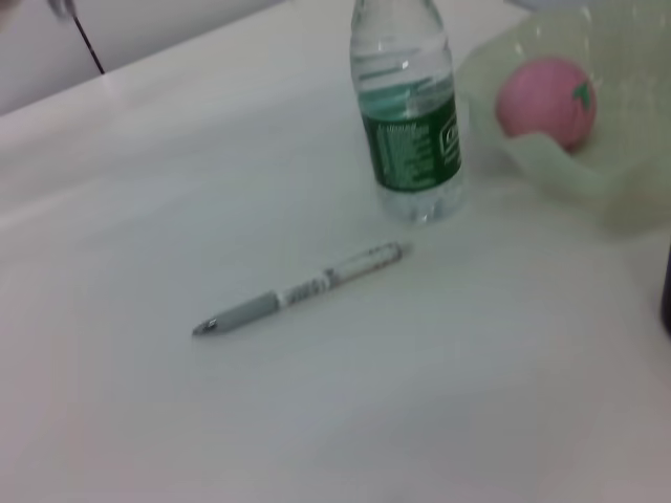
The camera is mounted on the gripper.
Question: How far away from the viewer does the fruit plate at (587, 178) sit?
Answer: Close to 36.9 cm.

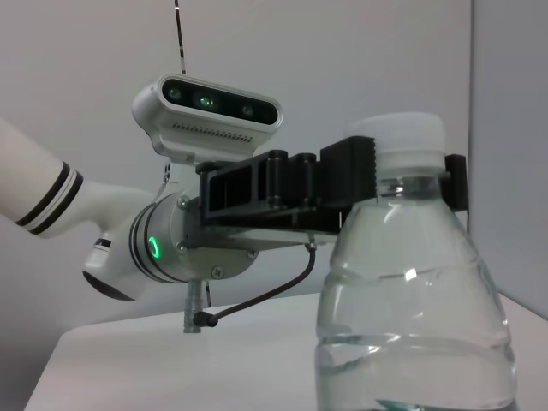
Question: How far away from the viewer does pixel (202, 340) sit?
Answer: Close to 64.2 cm.

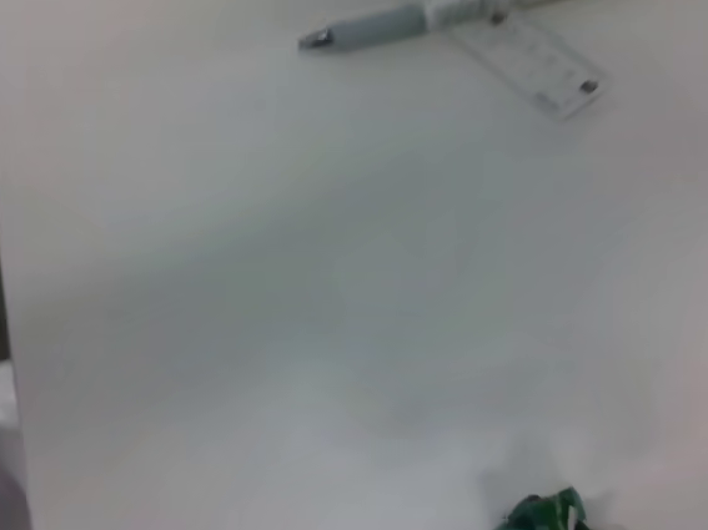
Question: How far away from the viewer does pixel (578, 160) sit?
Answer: Close to 29.8 cm.

